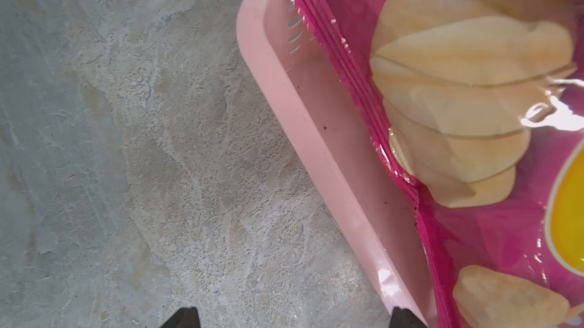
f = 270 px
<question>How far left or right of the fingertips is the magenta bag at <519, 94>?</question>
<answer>0.072 m right, approximately.</answer>
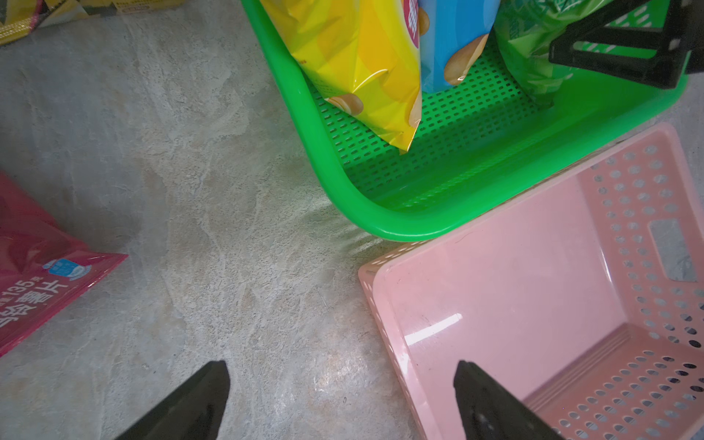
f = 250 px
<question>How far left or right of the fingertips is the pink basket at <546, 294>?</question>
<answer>0.239 m right, approximately.</answer>
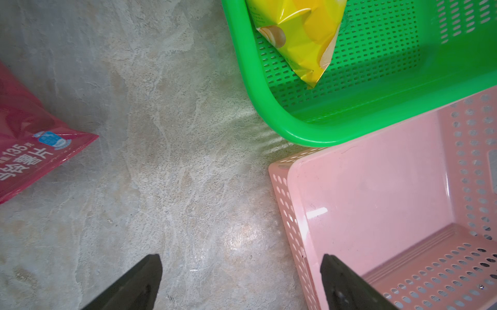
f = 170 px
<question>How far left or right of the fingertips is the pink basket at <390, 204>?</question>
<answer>0.235 m right, approximately.</answer>
